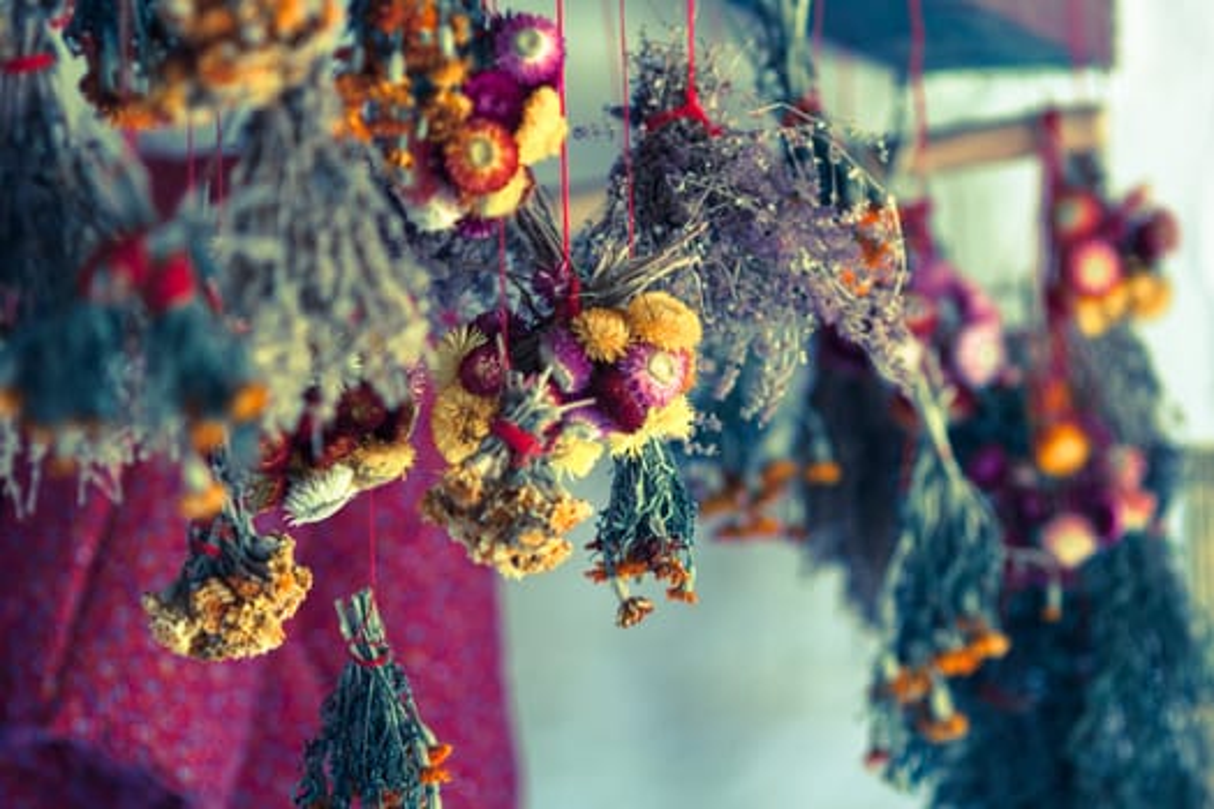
**Question:** Please tell me the depth of the cluster of small yellow flowers near (x=230, y=609) as seen from the camera.
Options: 11 ft | 3 ft | 6 ft
**Answer:** 6 ft

